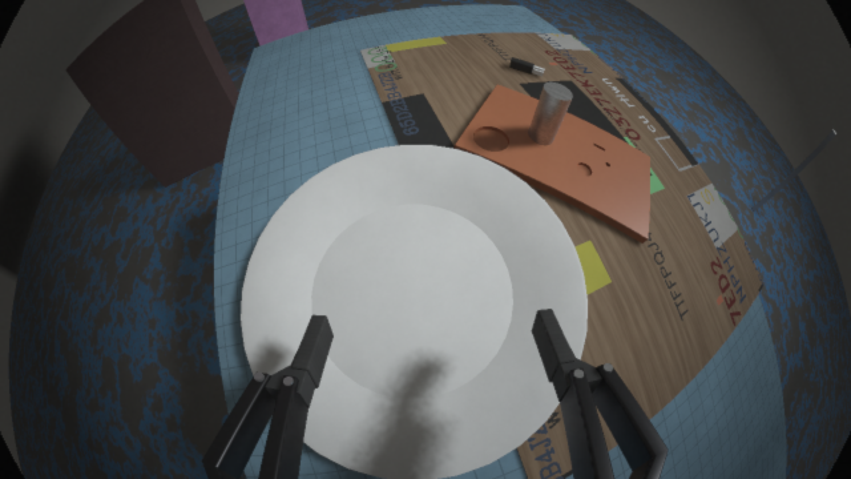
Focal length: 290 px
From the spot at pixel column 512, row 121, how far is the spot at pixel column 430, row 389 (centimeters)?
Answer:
Roughly 25.4 centimetres
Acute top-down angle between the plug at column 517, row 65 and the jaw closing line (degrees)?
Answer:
Roughly 25°
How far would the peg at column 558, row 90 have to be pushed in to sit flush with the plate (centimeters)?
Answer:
Roughly 5.7 centimetres
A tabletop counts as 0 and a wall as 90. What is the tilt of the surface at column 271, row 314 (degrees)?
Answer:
Roughly 13°
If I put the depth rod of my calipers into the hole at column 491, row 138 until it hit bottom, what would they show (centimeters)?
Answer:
Roughly 0.5 centimetres
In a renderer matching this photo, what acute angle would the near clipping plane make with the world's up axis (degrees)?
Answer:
Roughly 64°
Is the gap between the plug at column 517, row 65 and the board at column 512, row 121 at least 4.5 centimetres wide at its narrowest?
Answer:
Yes
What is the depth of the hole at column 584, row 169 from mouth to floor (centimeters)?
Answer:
Roughly 0.3 centimetres
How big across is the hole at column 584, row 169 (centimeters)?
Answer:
Roughly 1.7 centimetres
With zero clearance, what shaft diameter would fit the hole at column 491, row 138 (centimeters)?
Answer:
Roughly 3.5 centimetres
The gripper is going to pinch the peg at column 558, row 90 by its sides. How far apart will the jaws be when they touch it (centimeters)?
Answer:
Roughly 2.7 centimetres
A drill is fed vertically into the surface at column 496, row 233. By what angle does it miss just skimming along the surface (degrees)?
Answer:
Roughly 73°
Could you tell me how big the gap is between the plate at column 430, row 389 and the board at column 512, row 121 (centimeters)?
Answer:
Roughly 1.2 centimetres
